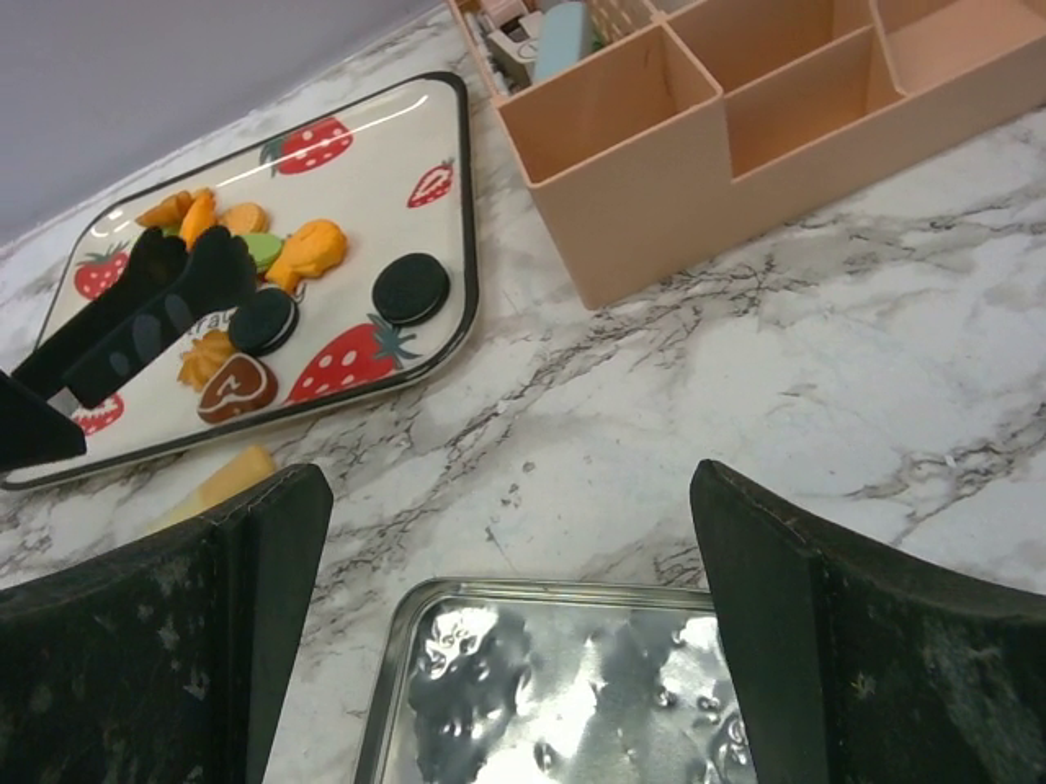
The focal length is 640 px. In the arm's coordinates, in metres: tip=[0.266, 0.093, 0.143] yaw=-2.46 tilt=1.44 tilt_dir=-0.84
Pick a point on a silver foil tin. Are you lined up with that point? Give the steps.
Silver foil tin: pixel (514, 681)
Going straight down, the gripper lands at: (634, 608)
Error right in the picture ≈ -0.052 m
Error up in the picture ≈ -0.024 m
Picture right, in the arm's axes = (cos(yaw), sin(yaw)) = (cos(-2.46), sin(-2.46)) = (-0.777, -0.630)
Picture up, in the arm's axes = (-sin(yaw), cos(yaw)) = (0.630, -0.777)
Move = error right * picture right + error up * picture up = -0.052 * (-0.777, -0.630) + (-0.024) * (0.630, -0.777) = (0.025, 0.051) m
New position = tip + move = (0.266, 0.093) + (0.025, 0.051) = (0.291, 0.144) m
Length of the move = sqrt(0.025^2 + 0.051^2) = 0.057 m
Lined up (within 0.02 m)? 0.057 >= 0.02, so no
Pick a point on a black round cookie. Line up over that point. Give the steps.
Black round cookie: pixel (412, 286)
Going straight down, the gripper lands at: (634, 608)
Error right in the picture ≈ -0.105 m
Error up in the picture ≈ 0.183 m
Picture right, in the arm's axes = (cos(yaw), sin(yaw)) = (cos(-2.46), sin(-2.46)) = (-0.777, -0.630)
Picture up, in the arm's axes = (-sin(yaw), cos(yaw)) = (0.630, -0.777)
Move = error right * picture right + error up * picture up = -0.105 * (-0.777, -0.630) + 0.183 * (0.630, -0.777) = (0.197, -0.076) m
New position = tip + move = (0.266, 0.093) + (0.197, -0.076) = (0.463, 0.017) m
Length of the move = sqrt(0.197^2 + (-0.076)^2) = 0.211 m
Lined up before moving (within 0.02 m)? 0.211 >= 0.02, so no
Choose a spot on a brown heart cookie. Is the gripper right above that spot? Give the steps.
Brown heart cookie: pixel (241, 387)
Going straight down, the gripper lands at: (634, 608)
Error right in the picture ≈ -0.214 m
Error up in the picture ≈ 0.141 m
Picture right, in the arm's axes = (cos(yaw), sin(yaw)) = (cos(-2.46), sin(-2.46)) = (-0.777, -0.630)
Picture up, in the arm's axes = (-sin(yaw), cos(yaw)) = (0.630, -0.777)
Move = error right * picture right + error up * picture up = -0.214 * (-0.777, -0.630) + 0.141 * (0.630, -0.777) = (0.255, 0.025) m
New position = tip + move = (0.266, 0.093) + (0.255, 0.025) = (0.521, 0.118) m
Length of the move = sqrt(0.255^2 + 0.025^2) = 0.256 m
Lined up (within 0.02 m)? 0.256 >= 0.02, so no
